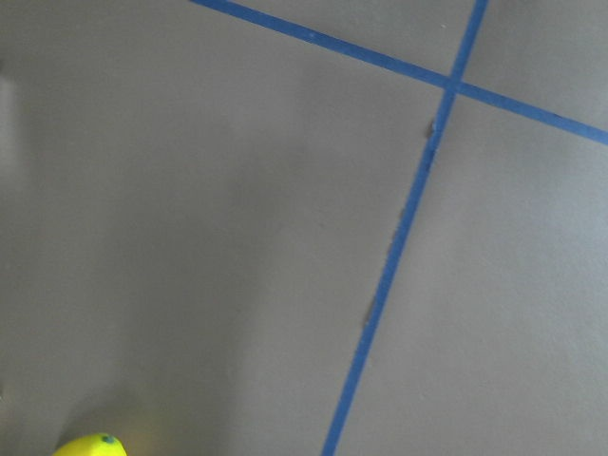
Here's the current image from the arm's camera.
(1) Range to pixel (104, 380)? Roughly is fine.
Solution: 0.34 m
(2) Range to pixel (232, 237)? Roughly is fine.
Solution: 0.34 m
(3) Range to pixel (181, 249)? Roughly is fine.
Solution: 0.34 m
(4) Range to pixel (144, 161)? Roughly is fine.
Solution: 0.34 m
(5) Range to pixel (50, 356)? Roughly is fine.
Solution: 0.34 m
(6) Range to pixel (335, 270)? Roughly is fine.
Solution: 0.35 m
